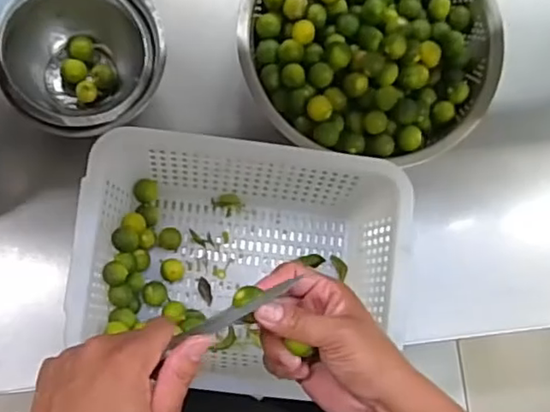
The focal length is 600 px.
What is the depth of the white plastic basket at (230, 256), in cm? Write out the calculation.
Edge pixels: (71, 247), (400, 290)
Real size ≈ 34.1 cm
Size in the image = √((400 − 71)² + (290 − 247)²) = 332 px
Depth = focal length × real size / size in the image = 600 × 34.1 / 332 = 61.6 cm
